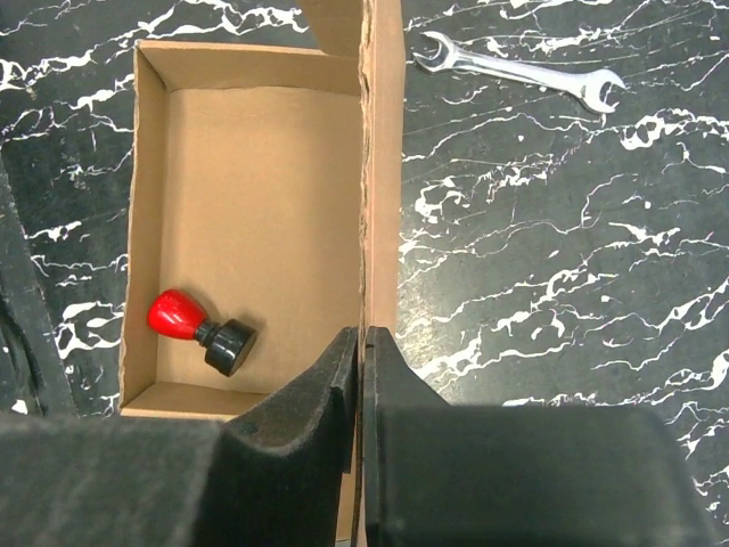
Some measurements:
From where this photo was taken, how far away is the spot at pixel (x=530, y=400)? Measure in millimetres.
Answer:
From the lens, the spot at pixel (x=530, y=400) is about 410 millimetres away.
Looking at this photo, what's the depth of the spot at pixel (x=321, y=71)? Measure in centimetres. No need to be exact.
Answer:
The estimated depth of the spot at pixel (x=321, y=71) from the camera is 37 centimetres.
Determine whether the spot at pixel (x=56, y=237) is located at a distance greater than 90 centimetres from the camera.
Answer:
no
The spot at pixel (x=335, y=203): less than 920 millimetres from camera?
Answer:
yes
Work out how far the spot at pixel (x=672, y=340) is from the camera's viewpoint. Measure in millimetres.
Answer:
The spot at pixel (x=672, y=340) has a depth from the camera of 415 millimetres.
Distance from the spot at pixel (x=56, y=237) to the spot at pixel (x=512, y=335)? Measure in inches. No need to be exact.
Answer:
The distance of the spot at pixel (x=512, y=335) from the spot at pixel (x=56, y=237) is about 15 inches.
